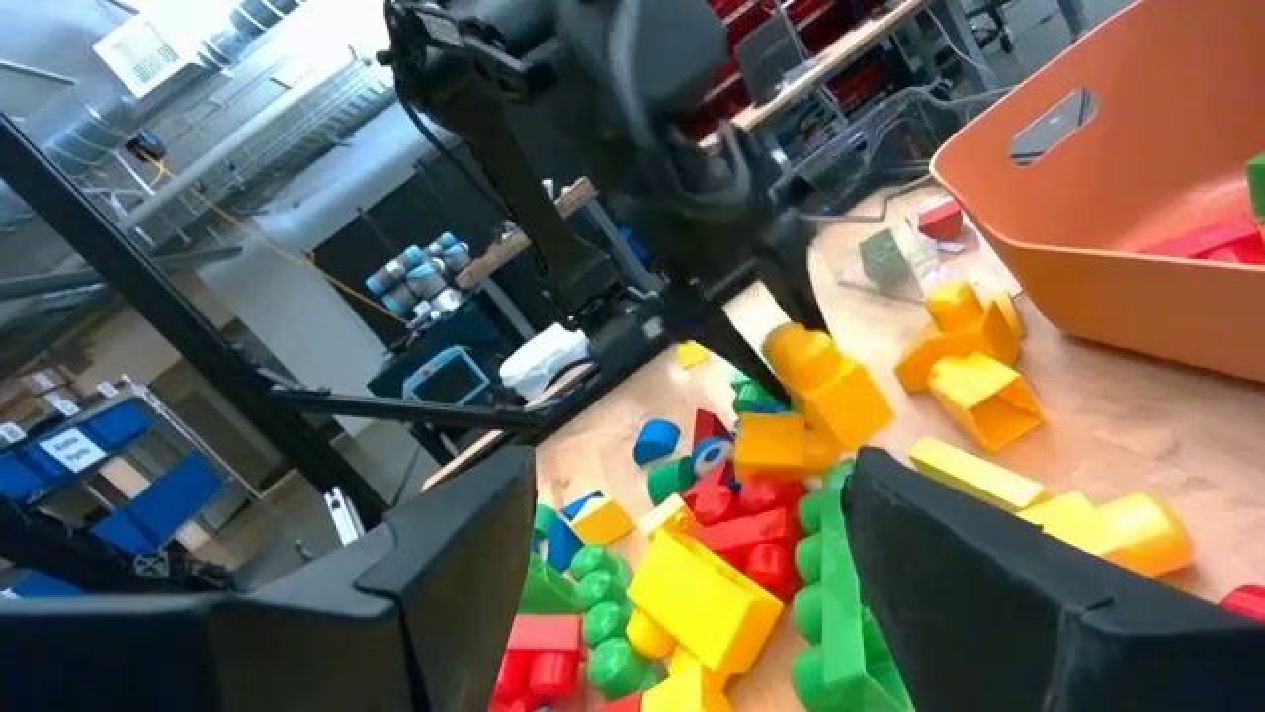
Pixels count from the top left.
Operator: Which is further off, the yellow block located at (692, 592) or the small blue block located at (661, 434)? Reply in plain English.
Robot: As for the yellow block located at (692, 592) and the small blue block located at (661, 434), the farther away is the small blue block.
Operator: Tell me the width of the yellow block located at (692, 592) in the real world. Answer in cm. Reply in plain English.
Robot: The span of the yellow block located at (692, 592) from edge to edge is 4.2 centimetres.
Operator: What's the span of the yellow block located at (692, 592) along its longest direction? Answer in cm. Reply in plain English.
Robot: Physically, the yellow block located at (692, 592) is about 7.2 centimetres in length.
